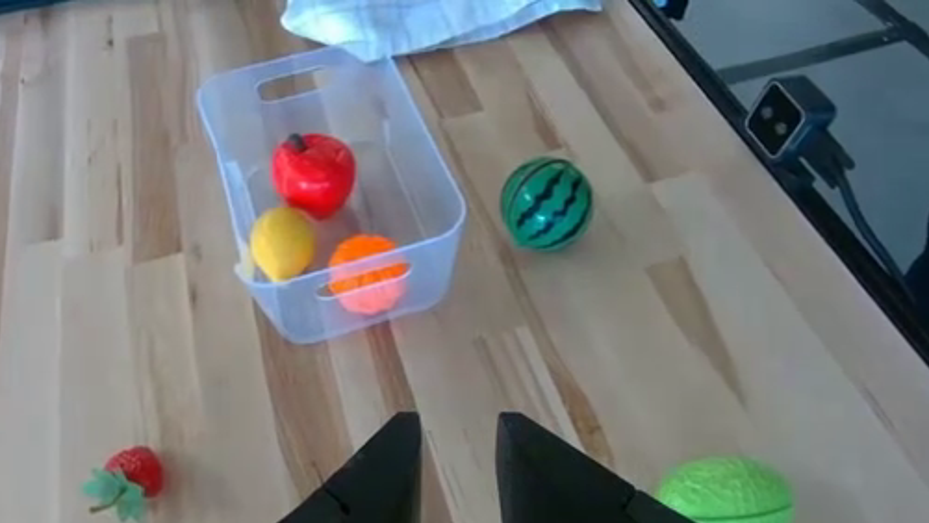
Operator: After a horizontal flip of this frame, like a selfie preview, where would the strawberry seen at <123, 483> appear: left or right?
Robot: right
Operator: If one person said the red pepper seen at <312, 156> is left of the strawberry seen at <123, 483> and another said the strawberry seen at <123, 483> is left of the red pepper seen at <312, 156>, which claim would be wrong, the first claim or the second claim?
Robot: the first claim
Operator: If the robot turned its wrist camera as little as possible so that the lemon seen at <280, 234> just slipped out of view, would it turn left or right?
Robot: right
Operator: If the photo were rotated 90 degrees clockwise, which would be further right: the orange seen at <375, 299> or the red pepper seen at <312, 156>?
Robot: the red pepper
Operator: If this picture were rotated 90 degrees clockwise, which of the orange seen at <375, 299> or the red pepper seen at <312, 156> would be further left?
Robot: the orange
